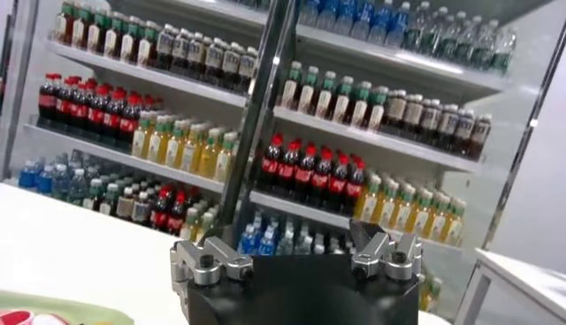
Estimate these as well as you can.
From the lens, the surface at (190, 24) is about 1.42 metres away.
The surface at (40, 143) appears at a camera distance of 1.34 metres.
In camera coordinates, the surface at (286, 109) has a depth of 1.16 metres.
The distance from the camera to the surface at (423, 46) is 1.21 metres.
The straight-line distance between the surface at (123, 111) and the surface at (423, 46) is 1.29 metres.
The depth of the surface at (300, 233) is 1.30 metres.
Seen from the camera, the surface at (123, 111) lies at a depth of 1.22 metres.
